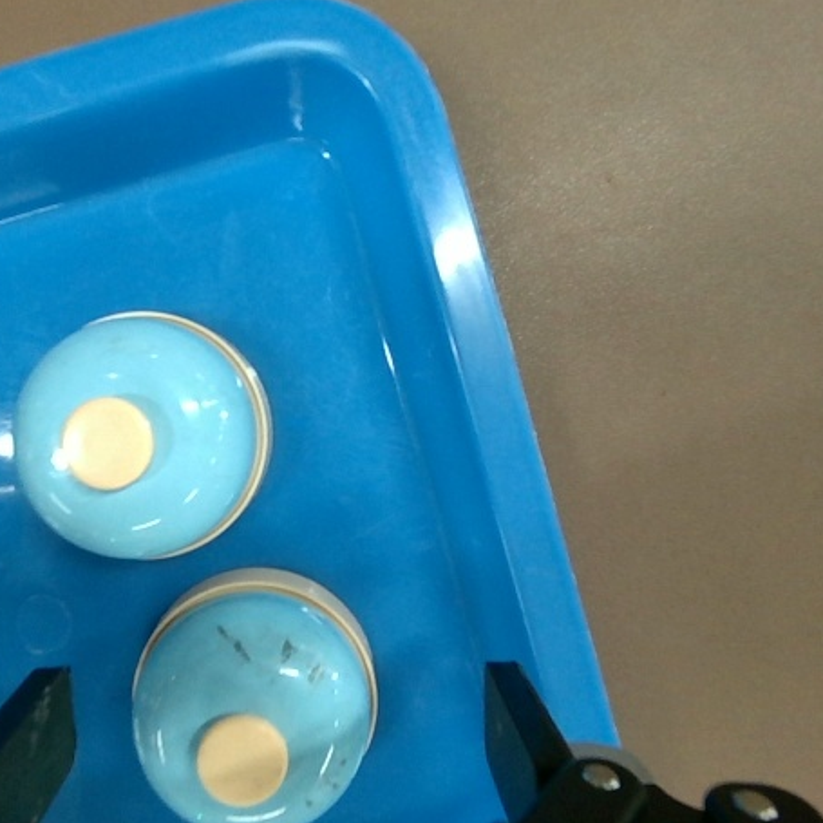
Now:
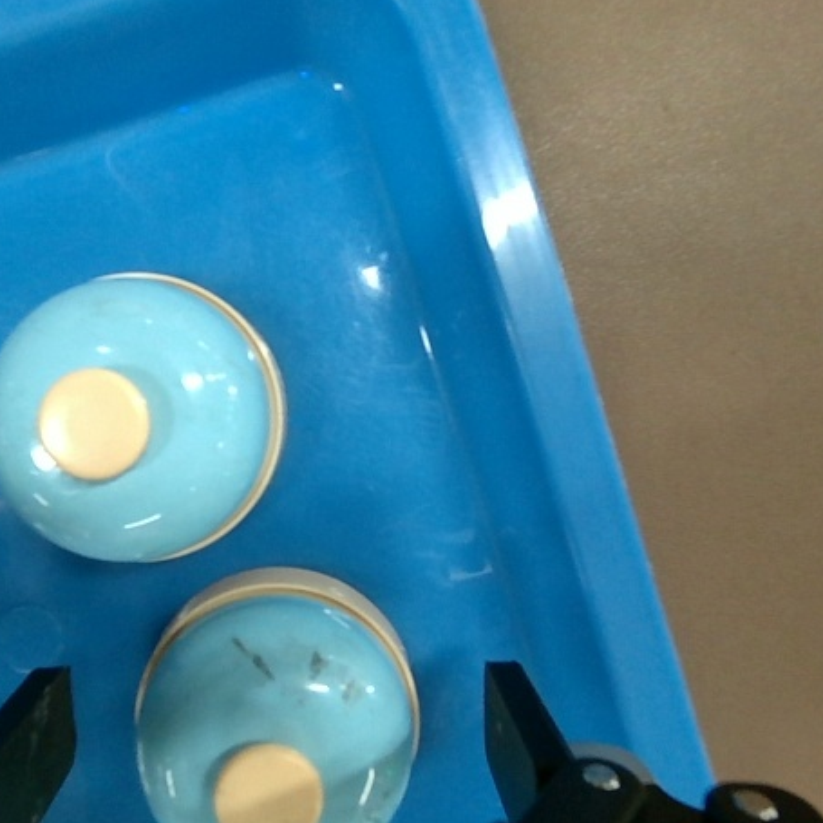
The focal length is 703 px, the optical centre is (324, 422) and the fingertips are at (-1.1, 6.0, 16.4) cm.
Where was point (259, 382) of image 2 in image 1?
[247, 408]
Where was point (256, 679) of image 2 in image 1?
[236, 661]
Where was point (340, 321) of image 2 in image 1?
[321, 355]
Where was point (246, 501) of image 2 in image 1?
[235, 509]
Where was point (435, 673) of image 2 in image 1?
[395, 664]
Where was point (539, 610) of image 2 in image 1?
[485, 612]
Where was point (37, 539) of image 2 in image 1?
[53, 536]
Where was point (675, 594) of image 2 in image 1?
[607, 603]
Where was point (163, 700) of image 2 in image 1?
[157, 679]
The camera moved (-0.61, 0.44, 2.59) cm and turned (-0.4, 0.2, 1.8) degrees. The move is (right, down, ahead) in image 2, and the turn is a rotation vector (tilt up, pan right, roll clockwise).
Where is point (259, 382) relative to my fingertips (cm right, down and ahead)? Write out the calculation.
Same point in image 1: (247, 408)
Lens distortion: small
Without the rotation = (247, 408) rotated by (0.4, -0.2, -1.8) degrees = (244, 406)
Disparity in y = 406 − 382 = 24 px
Pixels from centre = 406 − 422 = -16 px
Depth = (focal length × move down − pixels from centre × move ahead) / disparity = (703 × 0.44 − (-16) × 2.59) / 24 = (309.32 − (-41.44)) / 24 = 350.76 / 24 = 14.6 cm
Right of the camera = (x − centre x) × depth / focal length = (259 − 324) × 14.6 / 703 = -1.3 cm
Down from the camera = (y − centre y) × depth / focal length = (382 − 422) × 14.6 / 703 = -0.8 cm
From the fingertips = (right, down, depth) − fingertips = (-1.3, -0.8, 14.6) − (-1.1, 6.0, 16.4) = (-0.2, -6.8, -1.8) cm
Between the fingers? no
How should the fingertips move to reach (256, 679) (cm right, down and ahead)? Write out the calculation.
Same point in image 1: (236, 661)
Lens distortion: small
Without the rotation = (236, 661) rotated by (0.4, -0.2, -1.8) degrees = (241, 658)
Disparity in y = 658 − 679 = -21 px
Pixels from centre = 658 − 422 = 236 px
Depth = (focal length × move down − pixels from centre × move ahead) / disparity = (703 × 0.44 − 236 × 2.59) / (-21) = (309.32 − 611.24) / (-21) = -301.92 / (-21) = 14.4 cm
Right of the camera = (x − centre x) × depth / focal length = (256 − 324) × 14.4 / 703 = -1.4 cm
Down from the camera = (y − centre y) × depth / focal length = (679 − 422) × 14.4 / 703 = 5.3 cm
From the fingertips = (right, down, depth) − fingertips = (-1.4, 5.3, 14.4) − (-1.1, 6.0, 16.4) = (-0.3, -0.7, -2.0) cm
Between the fingers? yes
